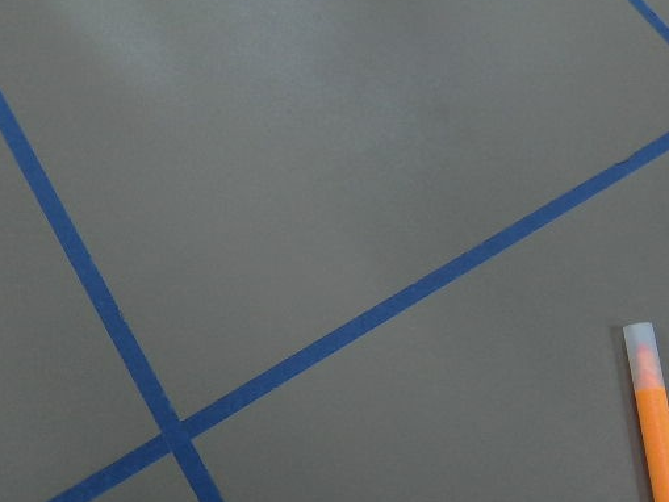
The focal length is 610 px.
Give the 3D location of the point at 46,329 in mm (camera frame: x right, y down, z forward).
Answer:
(-145, 39, 310)

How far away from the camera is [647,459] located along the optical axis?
12.16 inches

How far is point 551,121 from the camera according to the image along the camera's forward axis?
38.2 centimetres

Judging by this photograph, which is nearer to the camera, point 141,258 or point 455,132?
point 141,258

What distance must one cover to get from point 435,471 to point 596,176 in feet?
0.666

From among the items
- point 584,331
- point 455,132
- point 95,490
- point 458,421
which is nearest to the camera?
point 95,490

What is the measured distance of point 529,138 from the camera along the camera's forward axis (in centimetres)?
37.7

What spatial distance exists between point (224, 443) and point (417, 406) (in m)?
0.099

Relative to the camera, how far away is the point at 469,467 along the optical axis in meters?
0.302

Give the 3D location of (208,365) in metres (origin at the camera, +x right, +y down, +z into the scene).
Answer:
(-0.064, 0.059, 0.310)

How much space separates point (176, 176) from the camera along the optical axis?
1.137 ft

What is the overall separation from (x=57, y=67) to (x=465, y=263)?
0.263 meters

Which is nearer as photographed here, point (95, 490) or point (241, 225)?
point (95, 490)

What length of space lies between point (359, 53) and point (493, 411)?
0.231 m

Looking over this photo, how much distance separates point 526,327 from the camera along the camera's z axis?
0.332 m

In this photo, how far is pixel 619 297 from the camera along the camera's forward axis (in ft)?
1.125

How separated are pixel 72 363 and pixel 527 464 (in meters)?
0.235

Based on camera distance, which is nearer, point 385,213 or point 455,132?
point 385,213

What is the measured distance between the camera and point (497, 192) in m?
0.361

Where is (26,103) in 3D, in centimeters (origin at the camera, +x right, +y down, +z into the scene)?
(-17.4, -8.4, 35.5)

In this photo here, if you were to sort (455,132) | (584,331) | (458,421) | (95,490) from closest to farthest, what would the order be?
1. (95,490)
2. (458,421)
3. (584,331)
4. (455,132)

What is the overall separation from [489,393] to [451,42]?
225 mm

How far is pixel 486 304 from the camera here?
0.335m
